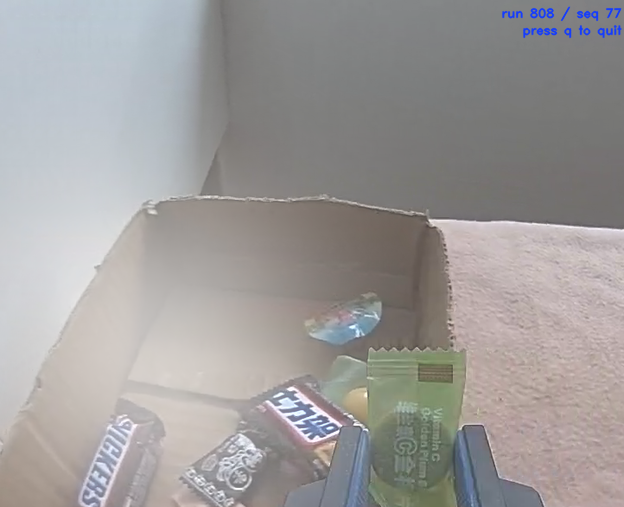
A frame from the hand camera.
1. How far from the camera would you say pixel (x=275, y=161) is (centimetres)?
84.2 centimetres.
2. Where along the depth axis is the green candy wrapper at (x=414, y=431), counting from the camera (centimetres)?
11.3 centimetres.
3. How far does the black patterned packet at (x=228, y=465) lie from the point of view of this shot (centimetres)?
22.5 centimetres.
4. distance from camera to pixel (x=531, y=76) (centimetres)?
72.1 centimetres.
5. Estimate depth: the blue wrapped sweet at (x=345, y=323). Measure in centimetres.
27.0 centimetres.
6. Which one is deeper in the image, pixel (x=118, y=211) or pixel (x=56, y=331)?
Pixel (x=118, y=211).
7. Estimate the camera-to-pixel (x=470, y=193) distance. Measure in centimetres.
85.8 centimetres.
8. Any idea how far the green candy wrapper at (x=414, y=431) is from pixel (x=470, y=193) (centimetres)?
79.5 centimetres.
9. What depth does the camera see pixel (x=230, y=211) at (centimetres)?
29.7 centimetres.
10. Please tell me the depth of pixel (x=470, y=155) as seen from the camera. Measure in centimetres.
81.3 centimetres.
